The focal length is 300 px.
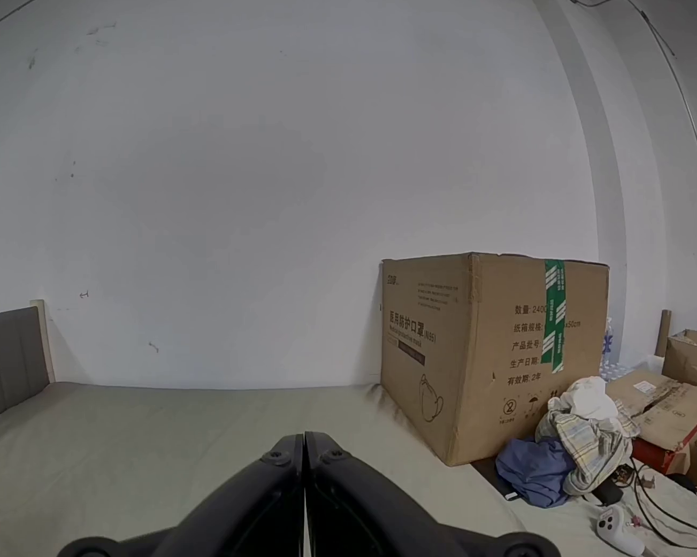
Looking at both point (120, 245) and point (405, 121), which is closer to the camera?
point (120, 245)

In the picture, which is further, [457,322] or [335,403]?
[335,403]

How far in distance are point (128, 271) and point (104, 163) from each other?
506 millimetres

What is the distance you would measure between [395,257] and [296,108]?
0.74 metres

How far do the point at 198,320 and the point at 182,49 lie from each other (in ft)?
4.15

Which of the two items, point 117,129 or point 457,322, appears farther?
point 117,129

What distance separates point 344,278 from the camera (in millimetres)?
1189

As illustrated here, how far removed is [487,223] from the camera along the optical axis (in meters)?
1.31

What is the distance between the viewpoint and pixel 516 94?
135.3 centimetres

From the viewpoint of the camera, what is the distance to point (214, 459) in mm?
600

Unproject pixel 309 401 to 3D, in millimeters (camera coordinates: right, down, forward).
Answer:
(-131, 433, 1003)

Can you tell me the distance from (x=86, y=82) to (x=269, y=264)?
135.8 cm

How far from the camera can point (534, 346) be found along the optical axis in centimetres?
64.1

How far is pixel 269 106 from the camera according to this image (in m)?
1.11

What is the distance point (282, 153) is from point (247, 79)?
0.40m

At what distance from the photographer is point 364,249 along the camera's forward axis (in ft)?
3.94

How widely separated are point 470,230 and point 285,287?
84.2cm

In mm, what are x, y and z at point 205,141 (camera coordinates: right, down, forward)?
(-559, -567, 1062)

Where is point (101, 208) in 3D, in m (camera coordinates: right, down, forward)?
(-1.017, -0.322, 0.970)

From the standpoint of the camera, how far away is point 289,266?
1.14 m

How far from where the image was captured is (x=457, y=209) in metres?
1.28
